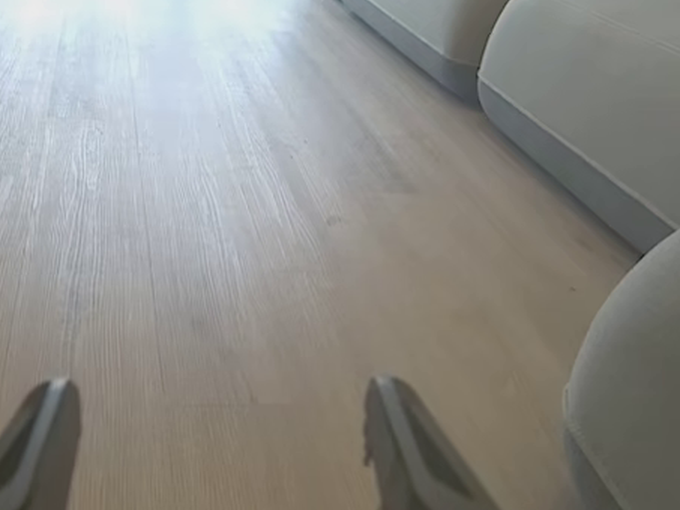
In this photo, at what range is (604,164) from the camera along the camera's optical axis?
140.0 centimetres

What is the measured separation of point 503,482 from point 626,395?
0.661 ft

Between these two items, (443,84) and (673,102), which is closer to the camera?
(673,102)

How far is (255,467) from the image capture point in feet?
2.450

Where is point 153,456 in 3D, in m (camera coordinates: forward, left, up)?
(0.730, 0.191, -0.208)

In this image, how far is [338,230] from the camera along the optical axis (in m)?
1.255

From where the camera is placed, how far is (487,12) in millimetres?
1903

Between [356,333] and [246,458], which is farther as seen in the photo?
[356,333]

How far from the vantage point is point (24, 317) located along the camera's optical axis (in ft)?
2.942

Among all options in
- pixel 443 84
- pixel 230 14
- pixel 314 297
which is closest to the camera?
pixel 314 297

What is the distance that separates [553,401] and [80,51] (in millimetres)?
1495

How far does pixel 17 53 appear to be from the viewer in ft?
5.924

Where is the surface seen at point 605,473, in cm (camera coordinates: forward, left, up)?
(67.2, -23.2, -19.4)

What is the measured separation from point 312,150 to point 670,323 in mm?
1024

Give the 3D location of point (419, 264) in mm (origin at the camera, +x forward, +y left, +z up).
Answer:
(1203, -122, -18)

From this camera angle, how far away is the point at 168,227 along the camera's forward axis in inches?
45.74

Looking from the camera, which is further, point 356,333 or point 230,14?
point 230,14

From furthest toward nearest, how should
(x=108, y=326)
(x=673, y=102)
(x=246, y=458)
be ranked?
1. (x=673, y=102)
2. (x=108, y=326)
3. (x=246, y=458)

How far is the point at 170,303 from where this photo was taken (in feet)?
3.216

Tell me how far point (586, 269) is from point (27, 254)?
90.1cm

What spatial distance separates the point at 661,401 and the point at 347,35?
204.0 cm

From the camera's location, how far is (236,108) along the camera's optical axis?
5.578 feet

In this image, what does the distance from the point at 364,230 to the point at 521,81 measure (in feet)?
2.052
